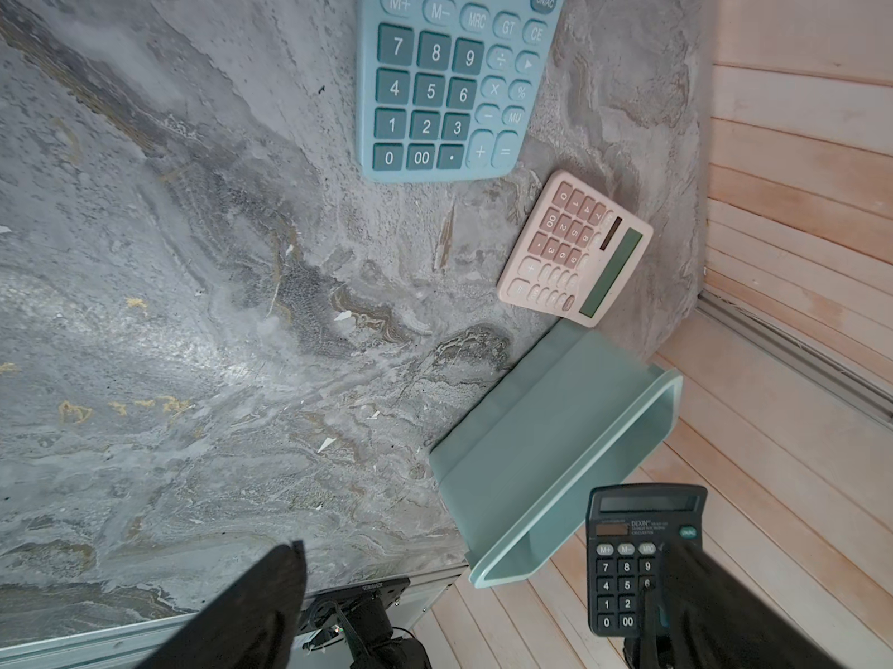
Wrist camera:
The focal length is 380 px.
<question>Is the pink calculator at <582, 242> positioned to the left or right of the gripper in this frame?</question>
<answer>right</answer>
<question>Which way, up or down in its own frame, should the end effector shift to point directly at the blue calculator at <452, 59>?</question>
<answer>up</answer>
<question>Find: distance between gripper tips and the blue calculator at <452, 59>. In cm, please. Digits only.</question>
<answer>22</answer>
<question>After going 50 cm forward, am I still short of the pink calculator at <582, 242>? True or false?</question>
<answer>False.</answer>
